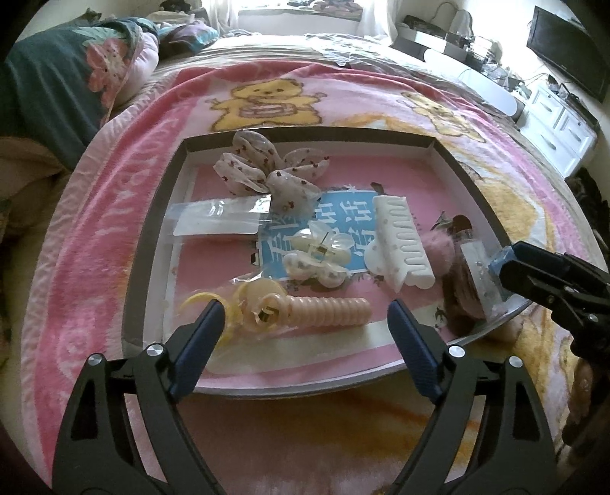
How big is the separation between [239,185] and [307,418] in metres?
0.169

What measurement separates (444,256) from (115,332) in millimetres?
257

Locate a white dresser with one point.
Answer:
(561, 126)

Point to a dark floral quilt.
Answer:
[50,88]

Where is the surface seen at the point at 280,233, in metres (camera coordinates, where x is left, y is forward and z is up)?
(0.019, 0.184, 0.007)

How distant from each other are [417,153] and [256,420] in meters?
0.313

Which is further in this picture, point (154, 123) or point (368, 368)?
point (154, 123)

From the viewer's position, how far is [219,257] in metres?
0.171

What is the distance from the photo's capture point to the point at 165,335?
0.432ft

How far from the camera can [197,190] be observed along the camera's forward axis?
0.208 metres

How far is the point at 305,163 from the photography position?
0.209m

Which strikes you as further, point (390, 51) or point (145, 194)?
point (390, 51)

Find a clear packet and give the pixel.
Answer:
[217,221]

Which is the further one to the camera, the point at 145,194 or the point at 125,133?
the point at 125,133

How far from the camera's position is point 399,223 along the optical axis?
5.99 inches

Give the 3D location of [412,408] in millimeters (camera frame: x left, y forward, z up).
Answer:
(-72, 114, -109)

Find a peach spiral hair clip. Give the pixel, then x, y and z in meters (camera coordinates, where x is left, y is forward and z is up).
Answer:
(324,312), at (-0.012, 0.130, -0.040)

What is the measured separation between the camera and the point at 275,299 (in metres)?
0.122

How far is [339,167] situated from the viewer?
9.31 inches

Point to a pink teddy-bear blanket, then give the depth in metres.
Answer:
[267,103], 0.328 metres

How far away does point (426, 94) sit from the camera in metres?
0.472

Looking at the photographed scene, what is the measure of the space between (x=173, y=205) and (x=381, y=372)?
0.650ft

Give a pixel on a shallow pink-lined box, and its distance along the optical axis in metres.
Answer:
(153, 244), 0.147 metres
